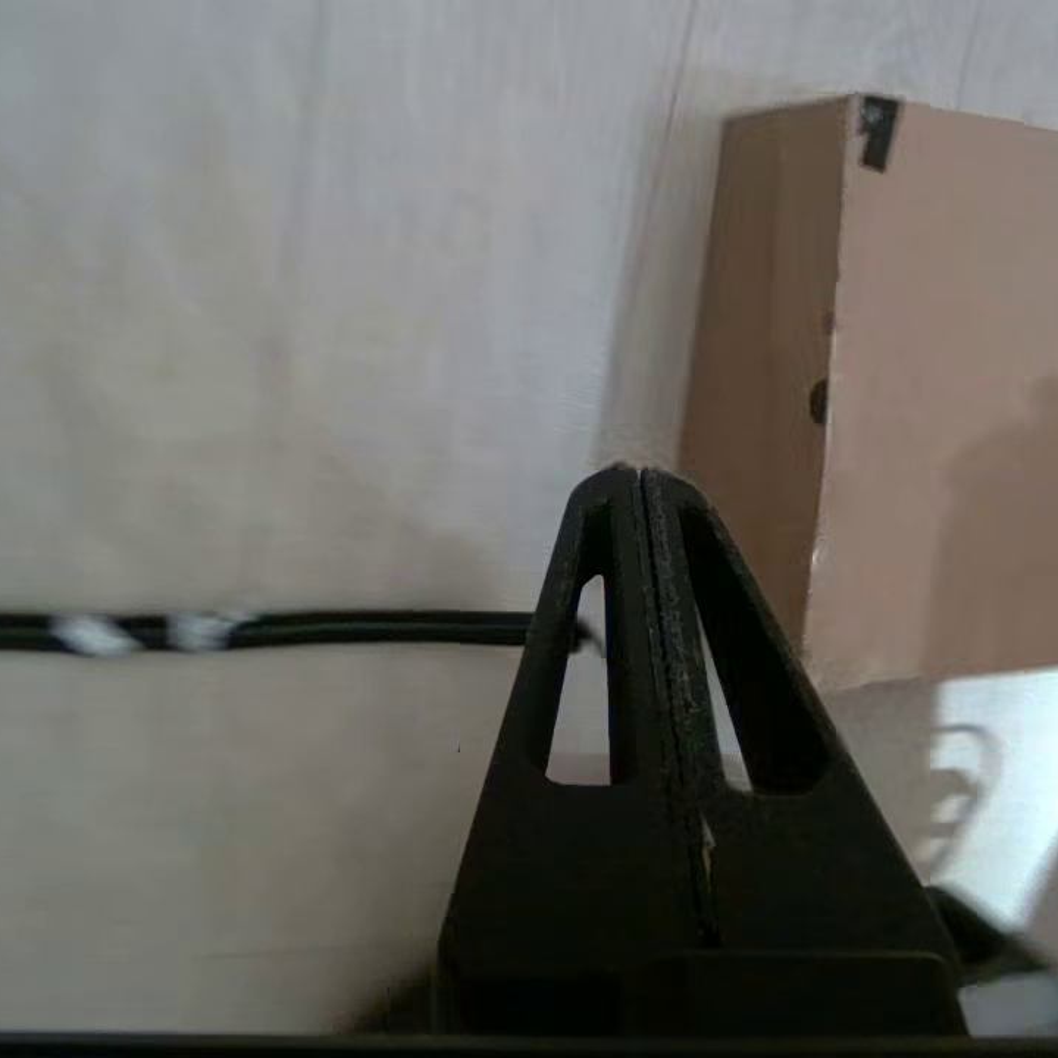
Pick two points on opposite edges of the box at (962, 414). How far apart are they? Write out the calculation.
Actual span ≈ 31.2 cm
Opposite edges: (918, 677), (1012, 122)
Span in the image = √((1012 − 918)² + (677 − 122)²) = 563 px
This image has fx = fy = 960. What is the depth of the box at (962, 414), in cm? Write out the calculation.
Depth = focal length × actual span ÷ span in the image = 960 × 31.2 ÷ 563 = 53.2 cm
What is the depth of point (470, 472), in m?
0.600
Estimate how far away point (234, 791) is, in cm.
59.7
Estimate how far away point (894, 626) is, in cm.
54.8
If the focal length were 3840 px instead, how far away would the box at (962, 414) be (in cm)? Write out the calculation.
Depth = focal length × actual span ÷ span in the image = 3840 × 31.2 ÷ 563 = 212.8 cm
